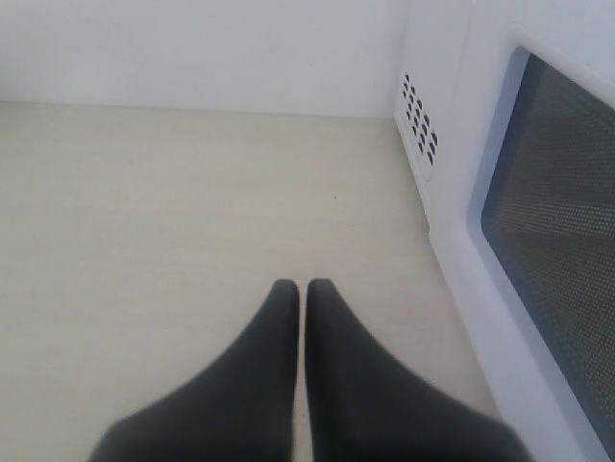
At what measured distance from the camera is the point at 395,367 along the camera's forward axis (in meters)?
0.077

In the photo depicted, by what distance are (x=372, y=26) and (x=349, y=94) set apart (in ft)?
0.294

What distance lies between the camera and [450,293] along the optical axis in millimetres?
378

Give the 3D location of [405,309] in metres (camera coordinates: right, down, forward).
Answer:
(0.076, 0.076, 0.363)

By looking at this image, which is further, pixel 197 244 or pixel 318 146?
pixel 318 146

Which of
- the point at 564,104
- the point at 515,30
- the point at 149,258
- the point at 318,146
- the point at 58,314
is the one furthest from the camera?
the point at 318,146

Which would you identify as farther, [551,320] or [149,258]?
[149,258]

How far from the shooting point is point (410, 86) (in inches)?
20.95

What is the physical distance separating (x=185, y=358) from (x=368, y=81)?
16.78 inches

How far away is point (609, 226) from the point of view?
7.97 inches

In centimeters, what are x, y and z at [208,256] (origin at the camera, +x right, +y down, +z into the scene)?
(-8.5, 4.1, 41.0)

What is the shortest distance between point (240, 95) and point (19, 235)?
0.321 metres

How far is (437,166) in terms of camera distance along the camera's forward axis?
1.382 feet

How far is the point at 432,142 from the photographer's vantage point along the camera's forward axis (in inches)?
17.23

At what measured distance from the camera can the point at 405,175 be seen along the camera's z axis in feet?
1.744

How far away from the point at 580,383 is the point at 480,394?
0.314 feet

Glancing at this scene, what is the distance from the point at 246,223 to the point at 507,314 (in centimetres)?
25.0

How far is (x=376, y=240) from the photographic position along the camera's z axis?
43.4 centimetres

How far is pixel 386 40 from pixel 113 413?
0.490 meters

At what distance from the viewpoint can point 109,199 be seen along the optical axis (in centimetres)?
47.9

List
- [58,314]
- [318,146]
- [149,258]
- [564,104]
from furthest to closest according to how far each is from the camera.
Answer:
[318,146], [149,258], [58,314], [564,104]

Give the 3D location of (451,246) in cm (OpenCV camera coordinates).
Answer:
(11.6, 3.0, 37.8)
